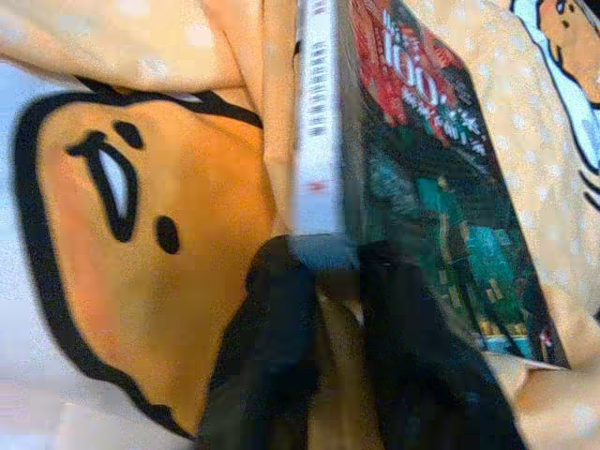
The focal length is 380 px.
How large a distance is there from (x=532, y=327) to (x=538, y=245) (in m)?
0.077

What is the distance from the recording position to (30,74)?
0.338 ft

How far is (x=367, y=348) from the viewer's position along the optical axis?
8.0cm

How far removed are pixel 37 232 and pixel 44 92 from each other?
0.132 ft

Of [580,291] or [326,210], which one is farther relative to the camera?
[580,291]

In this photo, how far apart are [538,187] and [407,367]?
0.221 metres

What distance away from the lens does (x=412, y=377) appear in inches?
2.46

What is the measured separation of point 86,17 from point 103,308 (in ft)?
0.275

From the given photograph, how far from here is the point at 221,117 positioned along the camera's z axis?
0.134 meters

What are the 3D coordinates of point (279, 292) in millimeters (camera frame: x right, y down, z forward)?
(-4, 12, 70)

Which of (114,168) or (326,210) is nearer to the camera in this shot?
(326,210)

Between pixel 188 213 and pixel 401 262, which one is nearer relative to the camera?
pixel 401 262

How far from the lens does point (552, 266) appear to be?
0.712ft

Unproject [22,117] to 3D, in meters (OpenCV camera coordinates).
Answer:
(-0.071, -0.028, 0.097)

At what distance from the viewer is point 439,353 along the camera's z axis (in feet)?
0.200

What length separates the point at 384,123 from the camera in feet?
0.475

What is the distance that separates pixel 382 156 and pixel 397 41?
0.258 feet

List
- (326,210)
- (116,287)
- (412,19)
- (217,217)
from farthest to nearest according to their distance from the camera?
(412,19) > (217,217) > (116,287) > (326,210)

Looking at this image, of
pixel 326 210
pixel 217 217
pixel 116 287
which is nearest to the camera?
pixel 326 210

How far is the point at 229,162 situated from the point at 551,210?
0.682 ft

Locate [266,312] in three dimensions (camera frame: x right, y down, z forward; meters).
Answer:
(-0.006, 0.015, 0.067)

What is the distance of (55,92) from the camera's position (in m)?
0.105

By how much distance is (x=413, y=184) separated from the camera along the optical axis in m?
0.144
